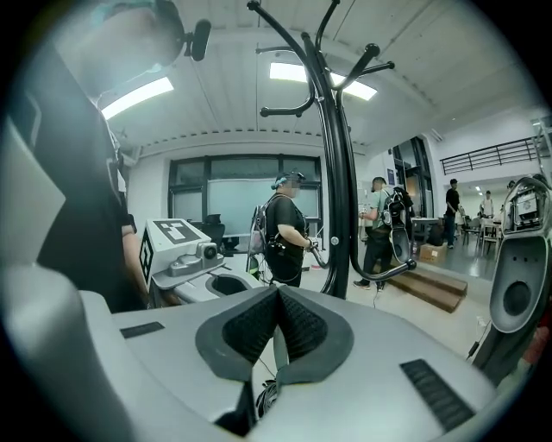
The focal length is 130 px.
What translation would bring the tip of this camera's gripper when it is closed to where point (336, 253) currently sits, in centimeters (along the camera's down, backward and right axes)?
(-0.4, -7.4, 9.5)

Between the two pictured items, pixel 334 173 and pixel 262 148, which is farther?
pixel 262 148

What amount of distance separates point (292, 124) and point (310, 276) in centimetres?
304.2

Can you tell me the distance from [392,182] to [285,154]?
3.023 metres

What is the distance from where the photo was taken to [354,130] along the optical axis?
6.856 ft

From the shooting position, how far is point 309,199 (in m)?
2.967

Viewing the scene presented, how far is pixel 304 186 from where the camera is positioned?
294.0 centimetres

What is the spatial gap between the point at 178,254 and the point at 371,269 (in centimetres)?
241.6

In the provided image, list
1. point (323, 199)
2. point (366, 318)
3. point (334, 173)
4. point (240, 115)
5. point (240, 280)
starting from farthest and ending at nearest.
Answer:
point (323, 199)
point (240, 115)
point (334, 173)
point (240, 280)
point (366, 318)

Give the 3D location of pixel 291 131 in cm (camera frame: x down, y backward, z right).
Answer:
(-182.9, -235.7, 28.9)

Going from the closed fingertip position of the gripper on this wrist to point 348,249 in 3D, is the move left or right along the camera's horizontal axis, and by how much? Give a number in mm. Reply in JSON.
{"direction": "right", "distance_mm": 117}

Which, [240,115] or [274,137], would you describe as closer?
[240,115]

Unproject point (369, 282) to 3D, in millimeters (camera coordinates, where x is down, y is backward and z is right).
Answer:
(1124, -1939, 1661)

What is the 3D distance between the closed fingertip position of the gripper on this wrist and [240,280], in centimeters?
6.9

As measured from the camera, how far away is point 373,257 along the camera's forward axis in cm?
171.4

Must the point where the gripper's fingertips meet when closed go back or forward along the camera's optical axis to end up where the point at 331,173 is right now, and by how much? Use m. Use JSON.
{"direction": "forward", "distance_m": 0.079}

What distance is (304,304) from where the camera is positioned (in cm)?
7.9

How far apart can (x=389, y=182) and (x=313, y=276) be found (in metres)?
3.146

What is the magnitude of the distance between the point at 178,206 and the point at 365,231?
409.1cm

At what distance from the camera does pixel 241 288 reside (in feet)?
0.501

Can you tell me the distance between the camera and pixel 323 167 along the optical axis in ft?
9.294

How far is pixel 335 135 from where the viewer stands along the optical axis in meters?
0.180

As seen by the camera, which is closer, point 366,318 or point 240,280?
point 366,318

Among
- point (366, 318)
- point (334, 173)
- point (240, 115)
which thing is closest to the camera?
point (366, 318)

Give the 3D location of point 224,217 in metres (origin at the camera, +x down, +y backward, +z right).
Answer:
(-0.079, -2.726, -1.165)

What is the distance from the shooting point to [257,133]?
7.667 feet

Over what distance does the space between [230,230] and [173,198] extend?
62.16 inches
